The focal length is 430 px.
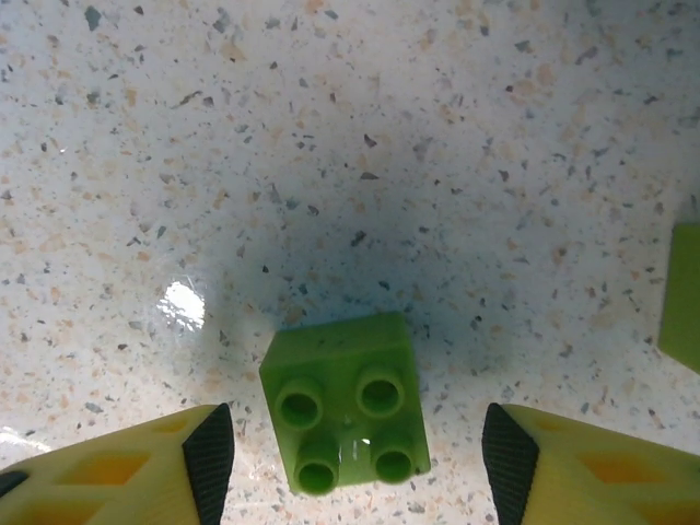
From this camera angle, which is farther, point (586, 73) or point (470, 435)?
point (470, 435)

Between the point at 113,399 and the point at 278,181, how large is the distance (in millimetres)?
72

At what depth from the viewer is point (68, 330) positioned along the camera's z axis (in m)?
0.105

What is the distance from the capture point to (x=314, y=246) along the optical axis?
10.0 cm

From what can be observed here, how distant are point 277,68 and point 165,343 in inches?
2.77

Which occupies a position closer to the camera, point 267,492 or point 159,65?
point 159,65

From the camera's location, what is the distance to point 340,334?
97 millimetres

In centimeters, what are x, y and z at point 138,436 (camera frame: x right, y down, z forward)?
(-3.7, 3.0, 7.4)

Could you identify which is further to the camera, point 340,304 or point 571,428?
point 340,304

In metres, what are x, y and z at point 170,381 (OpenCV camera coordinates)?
(-0.046, 0.029, 0.108)

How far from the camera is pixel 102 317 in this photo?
10.5 cm

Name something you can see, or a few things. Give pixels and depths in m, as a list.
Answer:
- lime green lego [345, 410]: 0.088 m

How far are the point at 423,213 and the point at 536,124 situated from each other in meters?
0.031

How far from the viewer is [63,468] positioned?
0.064 meters

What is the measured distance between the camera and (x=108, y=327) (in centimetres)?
10.5

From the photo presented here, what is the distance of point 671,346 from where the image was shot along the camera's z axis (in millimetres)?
101

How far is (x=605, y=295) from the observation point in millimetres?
102

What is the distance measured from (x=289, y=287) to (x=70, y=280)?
0.053 meters
